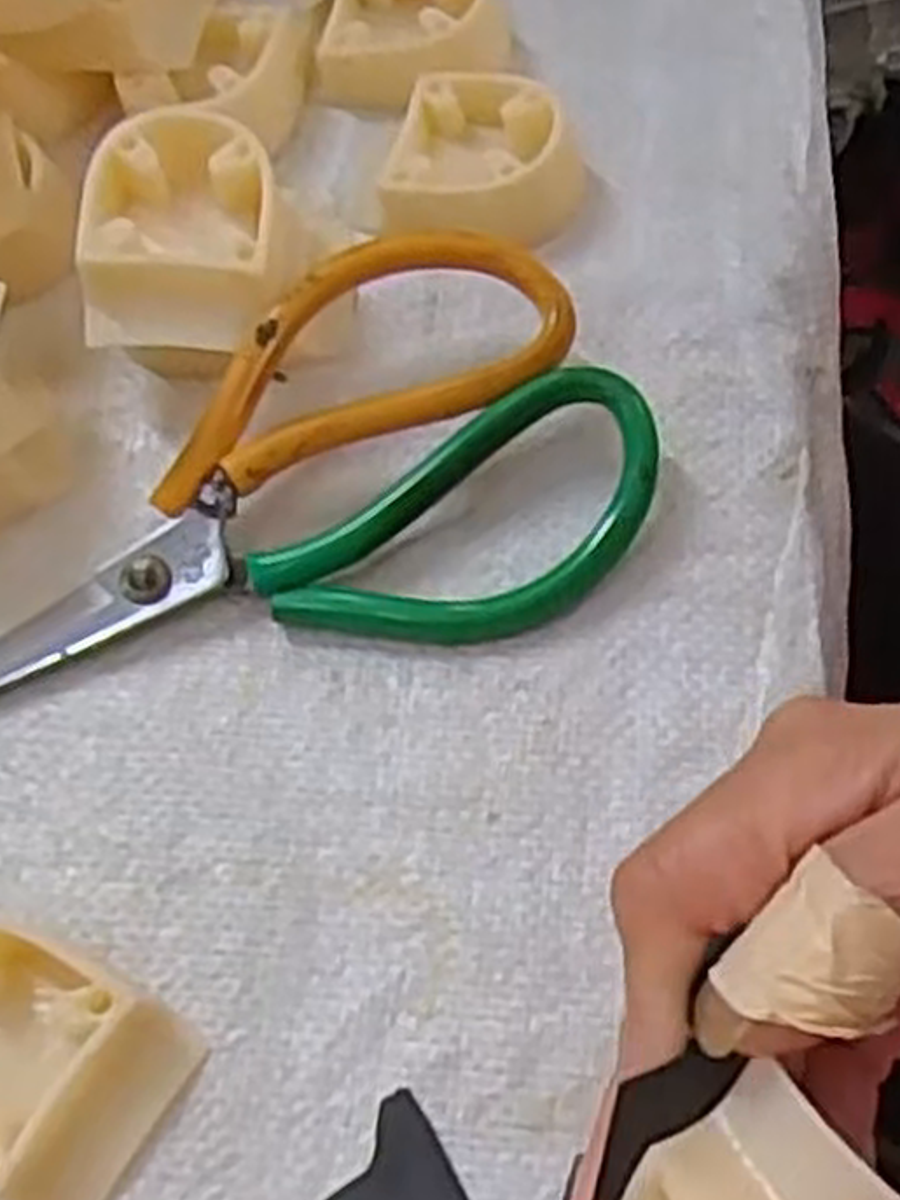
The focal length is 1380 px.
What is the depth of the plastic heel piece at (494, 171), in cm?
37.8
